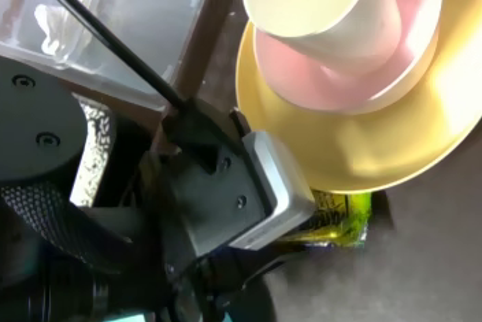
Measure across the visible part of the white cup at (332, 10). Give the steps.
True span ≈ 7.9 cm
Endpoints: (247, 10), (397, 10)
Span in the image = 397 - 247 = 150 px
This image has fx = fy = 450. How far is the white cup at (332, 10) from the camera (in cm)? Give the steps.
Depth = focal length * true span / span in the image = 450 * 7.9 / 150 = 23.7 cm
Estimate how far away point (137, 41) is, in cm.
41.0
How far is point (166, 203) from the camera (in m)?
0.20
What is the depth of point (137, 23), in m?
0.41
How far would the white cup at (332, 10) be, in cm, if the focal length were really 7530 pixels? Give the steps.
Depth = focal length * true span / span in the image = 7530 * 7.9 / 150 = 396.6 cm
